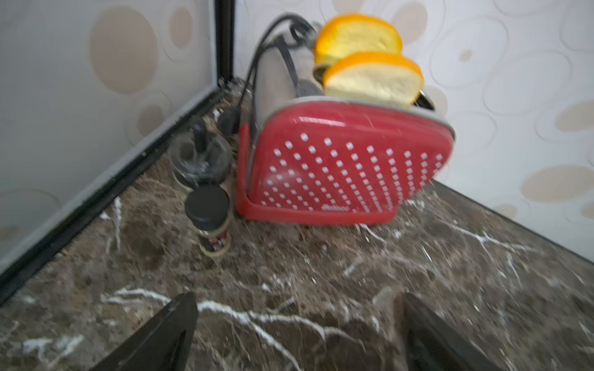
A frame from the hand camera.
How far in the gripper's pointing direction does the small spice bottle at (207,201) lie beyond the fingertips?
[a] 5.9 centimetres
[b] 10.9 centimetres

[b] 10.9 centimetres

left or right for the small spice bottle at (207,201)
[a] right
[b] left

[b] left

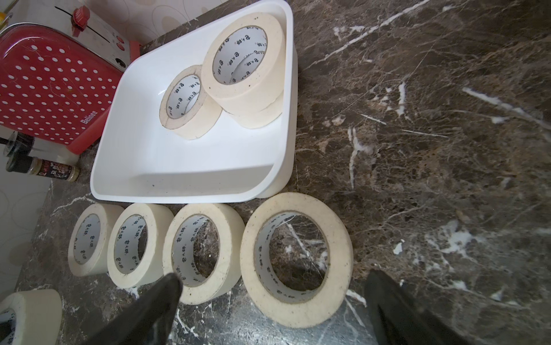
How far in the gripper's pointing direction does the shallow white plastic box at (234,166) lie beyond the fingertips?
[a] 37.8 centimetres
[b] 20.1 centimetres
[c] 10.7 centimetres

[b] 20.1 centimetres

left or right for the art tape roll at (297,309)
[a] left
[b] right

[b] right

